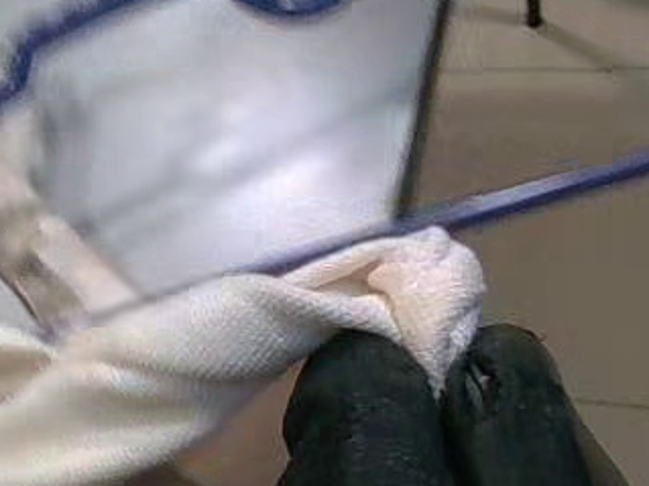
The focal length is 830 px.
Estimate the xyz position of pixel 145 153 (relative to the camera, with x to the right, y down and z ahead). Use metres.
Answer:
(-0.055, -0.027, 0.258)

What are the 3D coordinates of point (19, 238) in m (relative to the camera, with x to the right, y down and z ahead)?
(-0.081, -0.001, 0.224)

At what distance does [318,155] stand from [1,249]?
0.09 metres

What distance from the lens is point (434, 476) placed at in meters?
0.07

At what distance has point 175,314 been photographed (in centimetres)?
9.1

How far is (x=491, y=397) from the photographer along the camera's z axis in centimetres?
7.3

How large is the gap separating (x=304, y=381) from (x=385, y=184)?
152mm

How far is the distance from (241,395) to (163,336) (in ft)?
0.04

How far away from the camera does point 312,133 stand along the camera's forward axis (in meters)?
0.25

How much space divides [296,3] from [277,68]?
4.4cm

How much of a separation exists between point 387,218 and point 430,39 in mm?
69

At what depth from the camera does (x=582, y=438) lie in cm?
7.0

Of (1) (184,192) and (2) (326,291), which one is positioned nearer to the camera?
(2) (326,291)

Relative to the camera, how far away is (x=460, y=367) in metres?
0.08

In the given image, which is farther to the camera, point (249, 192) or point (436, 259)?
point (249, 192)

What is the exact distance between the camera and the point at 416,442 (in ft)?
0.22

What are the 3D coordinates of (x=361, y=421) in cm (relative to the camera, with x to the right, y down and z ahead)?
(0.3, 1.5, 7.0)

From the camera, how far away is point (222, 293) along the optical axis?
0.295ft

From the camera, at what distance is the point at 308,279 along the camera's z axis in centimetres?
9.3
